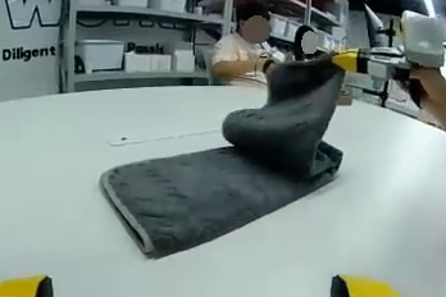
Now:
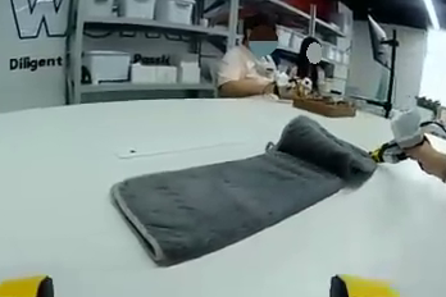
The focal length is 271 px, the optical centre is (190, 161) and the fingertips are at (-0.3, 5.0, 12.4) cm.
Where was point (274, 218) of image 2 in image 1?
[270, 205]
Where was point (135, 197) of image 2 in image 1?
[125, 186]
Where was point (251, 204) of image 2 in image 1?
[246, 191]
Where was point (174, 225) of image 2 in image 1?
[165, 214]
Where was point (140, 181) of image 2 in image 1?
[131, 168]
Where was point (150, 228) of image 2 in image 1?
[140, 218]
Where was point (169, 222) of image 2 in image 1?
[160, 211]
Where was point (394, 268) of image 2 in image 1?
[392, 262]
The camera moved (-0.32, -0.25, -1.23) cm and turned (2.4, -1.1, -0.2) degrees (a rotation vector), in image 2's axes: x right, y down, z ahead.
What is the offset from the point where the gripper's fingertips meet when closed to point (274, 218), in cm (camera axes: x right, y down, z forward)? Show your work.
Same point in image 1: (270, 205)
Lens distortion: small
Corrected for the turn = (270, 205) rotated by (-2.4, 1.1, 0.2) degrees = (276, 217)
Parallax in x = 276 − 274 = 2 px, too small to triangulate
Estimated depth ≈ 31.5 cm
Right of the camera ≈ 10.3 cm
Down from the camera ≈ 6.9 cm
From the fingertips = (right, down, depth) − fingertips = (10.3, 6.9, 31.5) − (-0.3, 5.0, 12.4) = (10.6, 1.9, 19.1) cm
Between the fingers? no
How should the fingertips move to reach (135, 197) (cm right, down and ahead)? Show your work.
Same point in image 1: (125, 186)
Lens distortion: small
Corrected for the turn = (125, 186) rotated by (-2.4, 1.1, 0.2) degrees = (130, 197)
Parallax in x = 130 − 135 = -5 px, too small to triangulate
Estimated depth ≈ 33.7 cm
Right of the camera ≈ -7.0 cm
Down from the camera ≈ 4.6 cm
From the fingertips = (right, down, depth) − fingertips = (-7.0, 4.6, 33.7) − (-0.3, 5.0, 12.4) = (-6.7, -0.4, 21.3) cm
Between the fingers? no
